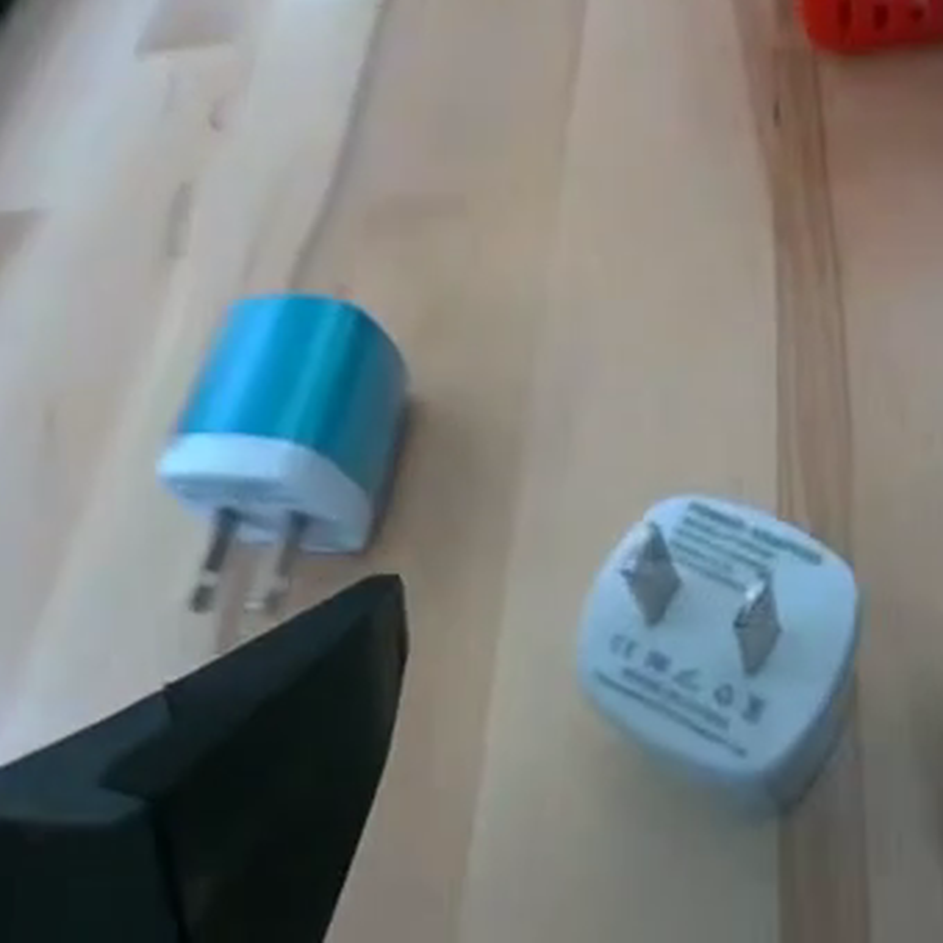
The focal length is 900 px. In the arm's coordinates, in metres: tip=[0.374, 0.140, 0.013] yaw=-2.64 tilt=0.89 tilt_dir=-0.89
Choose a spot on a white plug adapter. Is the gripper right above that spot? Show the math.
White plug adapter: pixel (722, 647)
Spot straight below the gripper: (690, 609)
Gap right in the image: about 0.004 m
Gap up in the image: about -0.007 m
Image right, in the arm's axes = (cos(yaw), sin(yaw)) = (cos(-2.64), sin(-2.64)) = (-0.877, -0.481)
Image up, in the arm's axes = (-sin(yaw), cos(yaw)) = (0.481, -0.877)
Move = gap right * image right + gap up * image up = 0.004 * (-0.877, -0.481) + (-0.007) * (0.481, -0.877) = (-0.007, 0.004) m
Goal = tip + move = (0.374, 0.140) + (-0.007, 0.004) = (0.367, 0.144) m
Distance to move = sqrt((-0.007)^2 + 0.004^2) = 0.008 m
Lined up (within 0.02 m)? 0.008 < 0.02, so yes
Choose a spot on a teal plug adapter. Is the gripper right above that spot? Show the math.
Teal plug adapter: pixel (289, 431)
Spot straight below the gripper: (690, 609)
Gap right in the image: about -0.060 m
Gap up in the image: about 0.032 m
Image right, in the arm's axes = (cos(yaw), sin(yaw)) = (cos(-2.64), sin(-2.64)) = (-0.877, -0.481)
Image up, in the arm's axes = (-sin(yaw), cos(yaw)) = (0.481, -0.877)
Move = gap right * image right + gap up * image up = -0.060 * (-0.877, -0.481) + 0.032 * (0.481, -0.877) = (0.068, 0.001) m
Goal = tip + move = (0.374, 0.140) + (0.068, 0.001) = (0.442, 0.141) m
Distance to move = sqrt(0.068^2 + 0.001^2) = 0.068 m
Lined up (within 0.02 m)? 0.068 >= 0.02, so no
